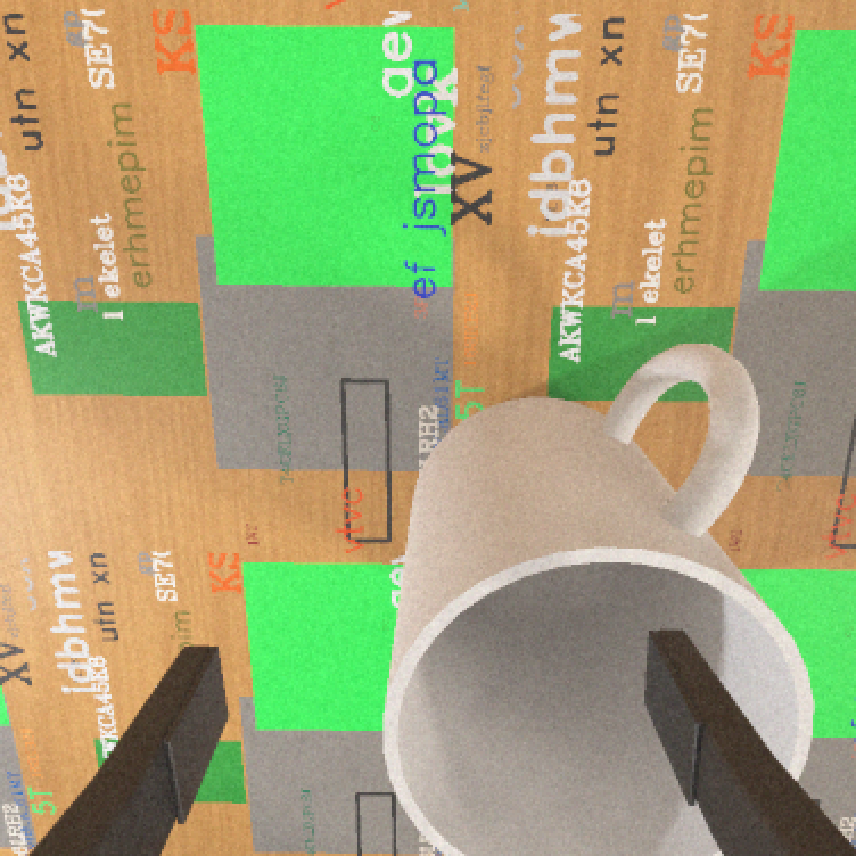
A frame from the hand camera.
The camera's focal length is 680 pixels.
In the wrist camera view, aligning the jaws with the spot at (684,303) takes a move of 82mm to the right and 48mm up.
The lateral correction needed for the spot at (811,511) is to the right.
Measured left/right from the fingertips, the mug at pixel (563,649) sits 44mm to the right.
